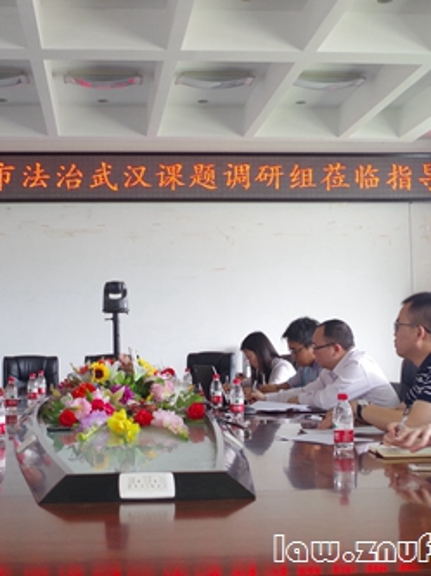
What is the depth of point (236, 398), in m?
3.772
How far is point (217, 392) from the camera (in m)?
4.393
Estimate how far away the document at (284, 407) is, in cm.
438.0
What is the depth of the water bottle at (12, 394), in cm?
477.0
